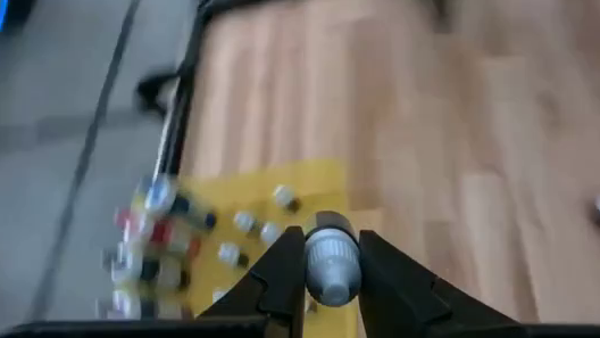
Operator: Is the spot at (178,98) less than 1 m away from where the picture was taken? Reply YES or NO.
Robot: YES.
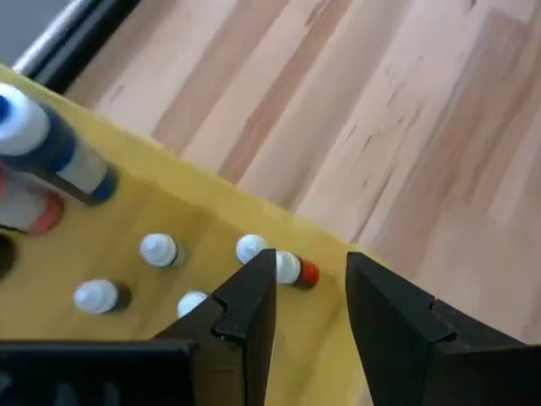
Operator: Is the spot at (397,234) less than 0.4 m away from where the picture was taken? Reply YES or NO.
Robot: YES.
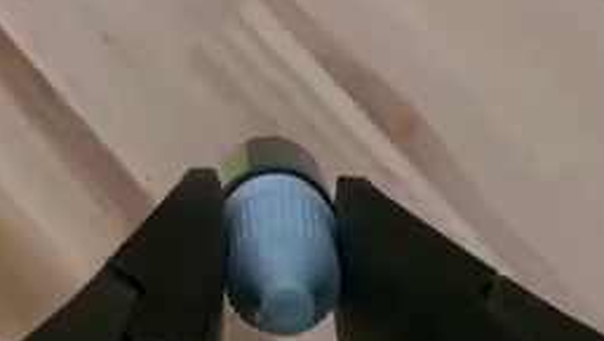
Operator: Is the spot at (480,5) less than 0.2 m away from where the picture was taken? Reply YES or NO.
Robot: NO.
